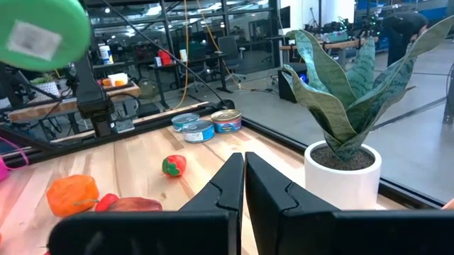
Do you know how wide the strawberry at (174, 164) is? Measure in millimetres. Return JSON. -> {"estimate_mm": 46}
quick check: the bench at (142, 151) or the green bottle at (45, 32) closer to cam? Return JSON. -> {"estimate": "green bottle"}
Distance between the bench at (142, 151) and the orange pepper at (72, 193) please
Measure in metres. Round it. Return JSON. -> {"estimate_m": 0.24}
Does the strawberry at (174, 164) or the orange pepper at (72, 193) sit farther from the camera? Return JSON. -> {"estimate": "strawberry"}
